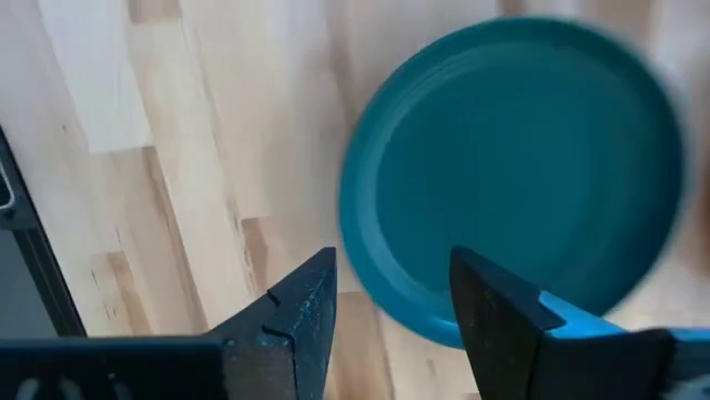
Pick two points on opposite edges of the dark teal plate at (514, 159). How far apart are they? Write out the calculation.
Physical size ≈ 19.3 cm
Edges: (340, 214), (680, 138)
Apparent size = √((680 − 340)² + (214 − 138)²) = 348 px
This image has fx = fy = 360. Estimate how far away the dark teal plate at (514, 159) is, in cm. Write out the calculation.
Distance = focal length × physical size ÷ apparent size = 360 × 19.3 ÷ 348 = 20.0 cm
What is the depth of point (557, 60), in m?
0.20
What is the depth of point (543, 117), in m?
0.21
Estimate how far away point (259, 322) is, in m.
0.06
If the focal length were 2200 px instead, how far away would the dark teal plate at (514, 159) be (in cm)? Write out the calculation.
Distance = focal length × physical size ÷ apparent size = 2200 × 19.3 ÷ 348 = 122.0 cm
